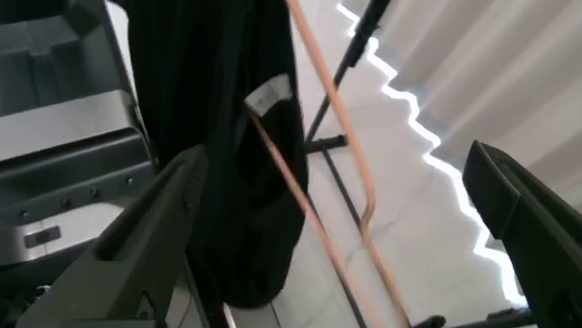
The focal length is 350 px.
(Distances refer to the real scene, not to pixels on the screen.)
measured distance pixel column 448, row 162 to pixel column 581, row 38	24.1 inches.
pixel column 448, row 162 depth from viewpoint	54.0 inches.
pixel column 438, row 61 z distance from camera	53.7 inches.
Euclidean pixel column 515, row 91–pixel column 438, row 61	14.3 inches.
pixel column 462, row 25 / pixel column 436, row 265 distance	33.9 inches.
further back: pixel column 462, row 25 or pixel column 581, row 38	Pixel column 462, row 25.
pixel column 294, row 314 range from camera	40.2 inches.
